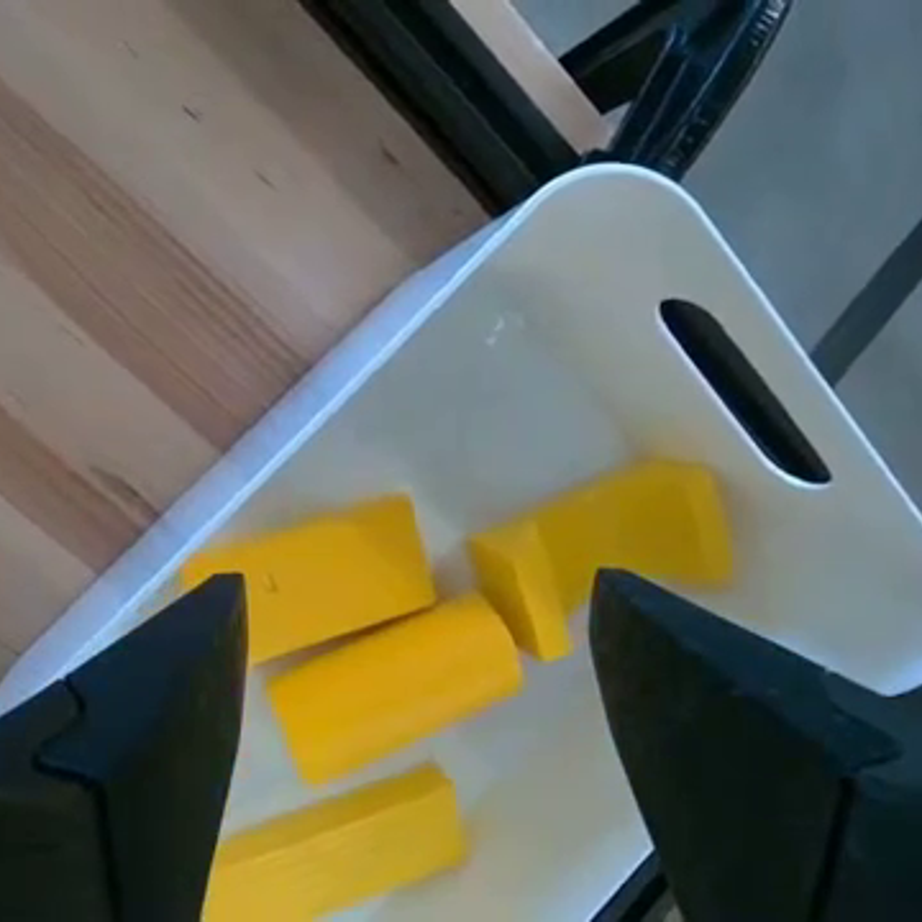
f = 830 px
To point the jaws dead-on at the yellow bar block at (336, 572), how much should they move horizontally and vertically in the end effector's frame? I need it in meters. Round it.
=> It's 0.01 m to the left and 0.05 m down in the gripper's frame.
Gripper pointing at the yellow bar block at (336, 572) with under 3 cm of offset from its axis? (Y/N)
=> N.
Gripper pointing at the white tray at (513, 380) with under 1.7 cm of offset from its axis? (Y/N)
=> N.
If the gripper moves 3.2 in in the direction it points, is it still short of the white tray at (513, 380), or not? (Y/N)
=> Y.
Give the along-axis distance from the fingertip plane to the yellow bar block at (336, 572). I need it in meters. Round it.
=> Roughly 0.09 m ahead of the tips.
